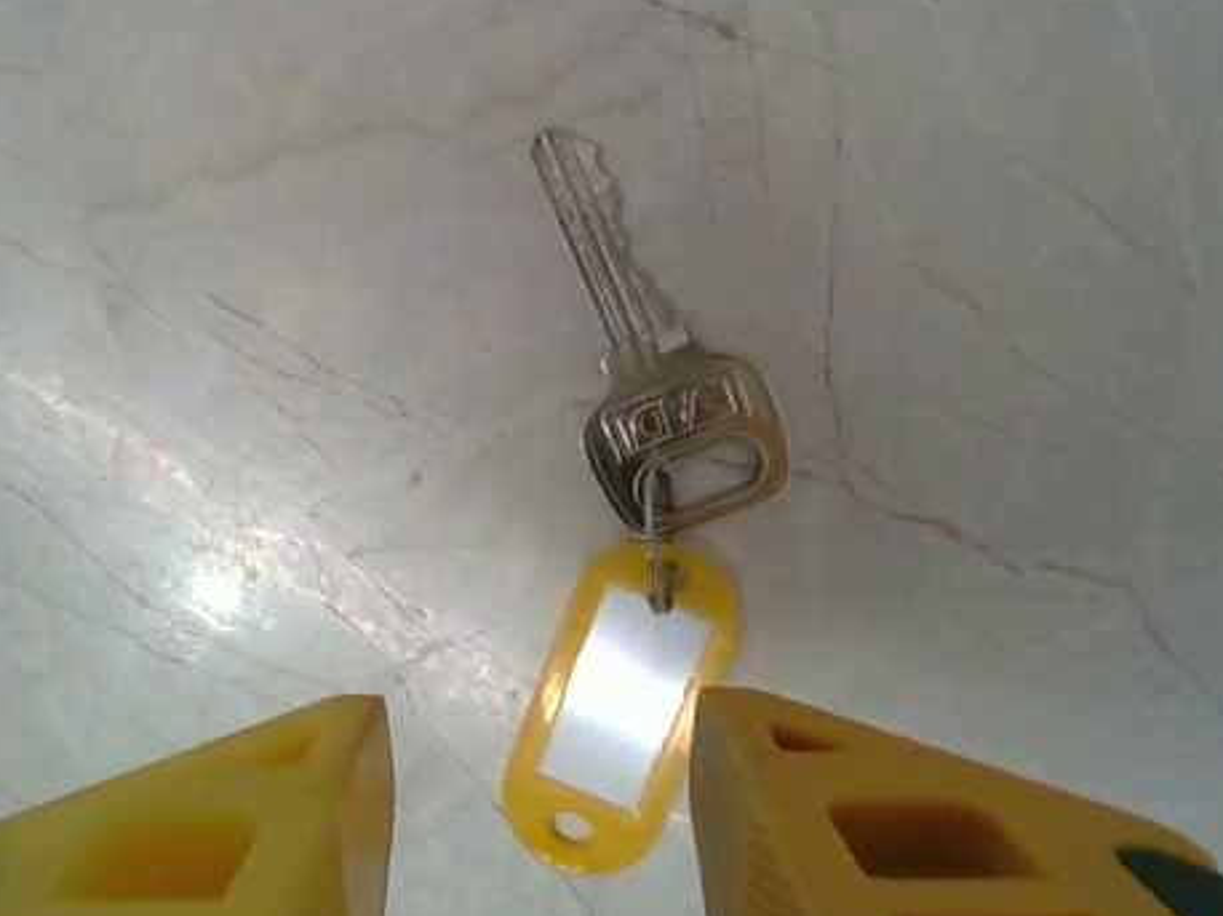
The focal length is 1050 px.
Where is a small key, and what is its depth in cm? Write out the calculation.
Location: (679, 399)
Endpoints: (537, 141), (723, 513)
Size in pixels = sqrt((723 - 537)**2 + (513 - 141)**2) = 416 px
Real size ~ 5.2 cm
Depth = focal length * real size / size in pixels = 1050 * 5.2 / 416 = 13.1 cm
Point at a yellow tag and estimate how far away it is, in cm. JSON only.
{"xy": [596, 767], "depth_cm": 14.0}
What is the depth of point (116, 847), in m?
0.07
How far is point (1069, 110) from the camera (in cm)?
12.0
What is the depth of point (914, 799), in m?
0.07
